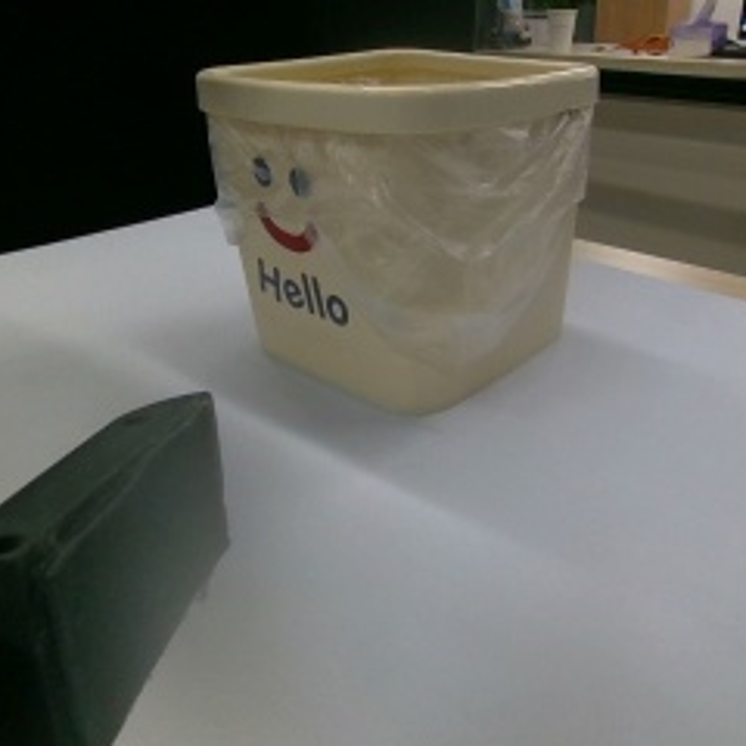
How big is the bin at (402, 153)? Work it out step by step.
Physical size ≈ 17.8 cm
Opposite edges: (228, 231), (573, 231)
Size in pixels = 573 − 228 = 345 px
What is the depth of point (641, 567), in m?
0.23
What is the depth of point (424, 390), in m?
0.32
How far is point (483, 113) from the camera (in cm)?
27.0
